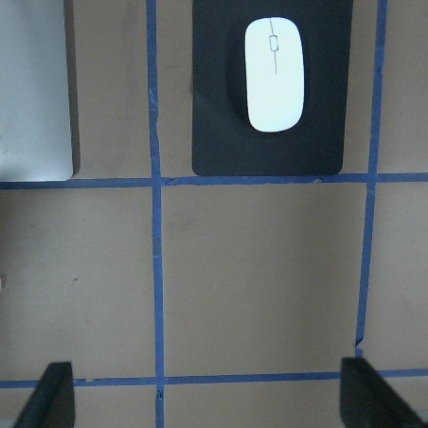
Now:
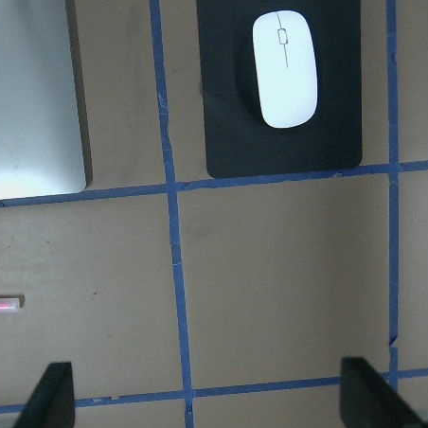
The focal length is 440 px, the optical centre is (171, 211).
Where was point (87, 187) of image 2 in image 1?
[74, 176]
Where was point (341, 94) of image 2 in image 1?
[327, 102]
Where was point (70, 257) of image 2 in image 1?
[53, 242]
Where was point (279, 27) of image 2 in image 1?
[271, 34]
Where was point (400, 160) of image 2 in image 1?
[378, 171]
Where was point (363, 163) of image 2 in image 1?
[342, 171]
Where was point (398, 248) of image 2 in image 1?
[370, 255]
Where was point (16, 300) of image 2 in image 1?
out of view
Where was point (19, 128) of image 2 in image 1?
[10, 113]
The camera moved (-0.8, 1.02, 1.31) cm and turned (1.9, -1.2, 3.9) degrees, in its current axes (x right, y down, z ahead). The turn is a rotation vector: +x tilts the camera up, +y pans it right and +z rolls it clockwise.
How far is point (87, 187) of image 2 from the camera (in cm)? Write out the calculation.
Match in image 1: (74, 176)
Lens distortion: small
Corrected for the turn = (74, 176) rotated by (-1.9, 1.2, -3.9) degrees = (82, 197)
Parallax in y = 197 - 187 = 10 px
Pixels from centre = 197 - 211 = -14 px
Depth = (focal length * move down - pixels from centre * move ahead) / parallax = (440 * 1.02 - (-14) * 1.31) / 10 = (448.8 - (-18.34)) / 10 = 467.14 / 10 = 46.7 cm
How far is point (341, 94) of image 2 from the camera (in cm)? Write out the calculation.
Match in image 1: (327, 102)
Lens distortion: small
Corrected for the turn = (327, 102) rotated by (-1.9, 1.2, -3.9) degrees = (329, 106)
Parallax in x = 329 - 341 = -12 px
Pixels from centre = 329 - 171 = 158 px
Depth = (focal length * move right - pixels from centre * move ahead) / parallax = (440 * (-0.8) - 158 * 1.31) / (-12) = (-352 - 206.98) / (-12) = -558.98 / (-12) = 46.6 cm
